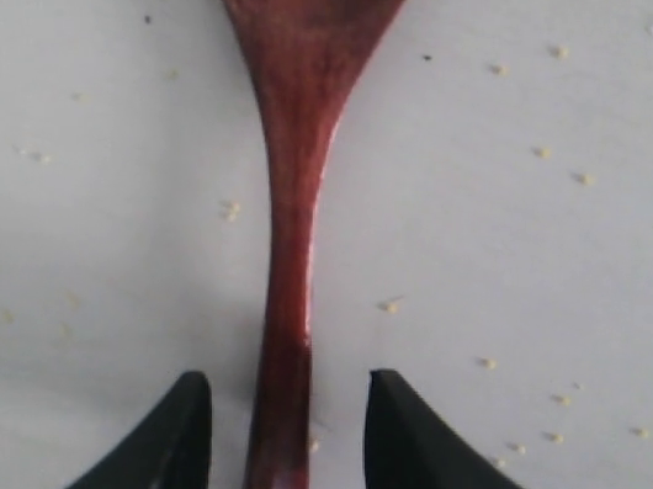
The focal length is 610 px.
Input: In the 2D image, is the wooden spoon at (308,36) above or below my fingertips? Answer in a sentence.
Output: The wooden spoon at (308,36) appears above the fingertips in the 2D image.
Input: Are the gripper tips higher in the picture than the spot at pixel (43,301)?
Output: No.
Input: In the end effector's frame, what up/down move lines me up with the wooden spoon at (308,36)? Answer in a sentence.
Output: The TCP, moving up or down in gripper coordinates to center on the wooden spoon at (308,36), needs to go 7.0 centimetres up.
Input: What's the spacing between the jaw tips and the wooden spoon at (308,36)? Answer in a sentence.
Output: The fingertips are 7.1 centimetres from the wooden spoon at (308,36).
